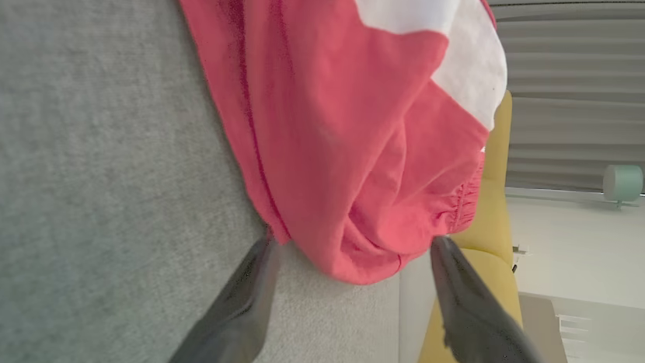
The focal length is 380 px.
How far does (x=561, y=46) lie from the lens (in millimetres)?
3116

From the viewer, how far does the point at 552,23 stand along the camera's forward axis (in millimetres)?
3097

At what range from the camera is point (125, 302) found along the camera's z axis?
0.331 ft

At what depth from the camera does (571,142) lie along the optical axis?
10.734 ft

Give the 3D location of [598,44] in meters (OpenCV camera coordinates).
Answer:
(2.268, -1.134, 3.011)

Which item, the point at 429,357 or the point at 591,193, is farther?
the point at 591,193

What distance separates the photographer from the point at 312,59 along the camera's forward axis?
0.105 m

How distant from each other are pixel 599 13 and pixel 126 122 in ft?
12.775

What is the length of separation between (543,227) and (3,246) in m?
3.045

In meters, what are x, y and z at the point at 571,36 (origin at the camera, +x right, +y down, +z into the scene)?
(2.061, -1.211, 3.069)

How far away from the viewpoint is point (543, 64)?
319.8 cm

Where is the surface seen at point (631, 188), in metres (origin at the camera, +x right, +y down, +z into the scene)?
(2.352, 0.042, 2.680)

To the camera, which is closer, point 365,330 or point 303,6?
point 303,6

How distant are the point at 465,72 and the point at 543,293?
81.64 inches

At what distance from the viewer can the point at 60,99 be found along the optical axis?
87 millimetres

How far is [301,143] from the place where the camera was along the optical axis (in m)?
0.119

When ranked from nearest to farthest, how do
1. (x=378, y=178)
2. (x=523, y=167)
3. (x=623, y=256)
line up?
1. (x=378, y=178)
2. (x=623, y=256)
3. (x=523, y=167)

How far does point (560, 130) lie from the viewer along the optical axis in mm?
3278

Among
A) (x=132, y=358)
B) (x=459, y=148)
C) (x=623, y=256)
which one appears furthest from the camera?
(x=623, y=256)

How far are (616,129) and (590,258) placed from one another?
1620mm

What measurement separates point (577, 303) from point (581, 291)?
0.106 meters

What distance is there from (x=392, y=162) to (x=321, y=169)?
0.048 metres

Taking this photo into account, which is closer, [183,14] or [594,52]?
[183,14]
